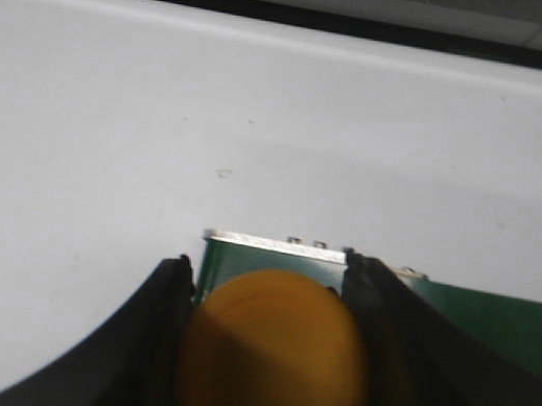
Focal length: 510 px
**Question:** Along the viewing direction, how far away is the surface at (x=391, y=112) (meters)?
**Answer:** The depth is 0.344 m.

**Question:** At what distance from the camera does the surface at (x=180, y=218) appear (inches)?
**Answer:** About 12.8 in from the camera.

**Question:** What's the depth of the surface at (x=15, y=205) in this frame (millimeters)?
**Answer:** I'd estimate 323 mm.

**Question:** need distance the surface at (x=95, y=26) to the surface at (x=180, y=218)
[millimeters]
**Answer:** Estimated: 151 mm.

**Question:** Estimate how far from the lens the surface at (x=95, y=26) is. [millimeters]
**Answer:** Estimated at 353 mm.

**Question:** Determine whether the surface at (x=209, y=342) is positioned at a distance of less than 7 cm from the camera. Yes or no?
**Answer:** No.

